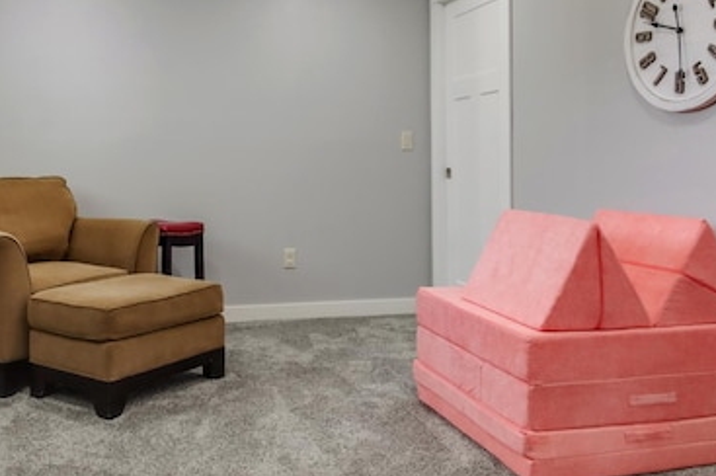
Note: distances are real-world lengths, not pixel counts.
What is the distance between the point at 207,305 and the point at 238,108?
4.99 feet

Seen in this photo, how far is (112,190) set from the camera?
372cm

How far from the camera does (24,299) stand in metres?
2.55

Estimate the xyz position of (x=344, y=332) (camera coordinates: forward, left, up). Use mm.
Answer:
(3774, 85, -494)

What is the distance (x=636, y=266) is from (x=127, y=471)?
1.69 metres

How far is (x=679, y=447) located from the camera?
221 cm

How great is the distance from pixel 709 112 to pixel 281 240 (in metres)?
2.32

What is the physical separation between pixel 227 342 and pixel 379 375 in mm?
879

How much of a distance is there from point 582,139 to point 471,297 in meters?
0.97

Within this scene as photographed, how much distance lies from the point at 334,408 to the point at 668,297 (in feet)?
3.77

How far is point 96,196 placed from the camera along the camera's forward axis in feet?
12.1

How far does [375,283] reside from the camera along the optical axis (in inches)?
169

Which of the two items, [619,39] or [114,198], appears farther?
[114,198]

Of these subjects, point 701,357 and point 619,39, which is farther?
point 619,39

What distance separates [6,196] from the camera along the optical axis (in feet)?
10.2

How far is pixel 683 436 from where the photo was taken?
87.3 inches

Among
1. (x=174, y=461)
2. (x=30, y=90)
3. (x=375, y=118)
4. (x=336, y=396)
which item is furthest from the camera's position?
(x=375, y=118)

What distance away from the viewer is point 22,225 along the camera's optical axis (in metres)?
3.10

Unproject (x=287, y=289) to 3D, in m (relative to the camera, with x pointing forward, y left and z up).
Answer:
(4.11, 0.42, -0.30)

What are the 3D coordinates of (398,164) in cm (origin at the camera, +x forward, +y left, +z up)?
(427, -24, 45)

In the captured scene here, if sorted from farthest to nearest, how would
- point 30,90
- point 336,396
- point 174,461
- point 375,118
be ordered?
point 375,118, point 30,90, point 336,396, point 174,461

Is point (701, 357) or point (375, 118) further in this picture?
point (375, 118)

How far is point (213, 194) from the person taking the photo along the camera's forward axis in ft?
12.8
